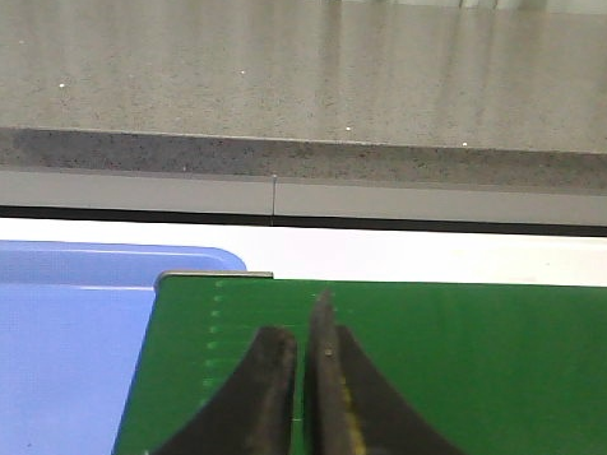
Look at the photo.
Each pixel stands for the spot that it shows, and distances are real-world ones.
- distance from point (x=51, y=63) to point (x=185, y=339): 462 millimetres
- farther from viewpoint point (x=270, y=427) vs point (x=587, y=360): Point (x=587, y=360)
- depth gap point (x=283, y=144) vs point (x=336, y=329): 462 millimetres
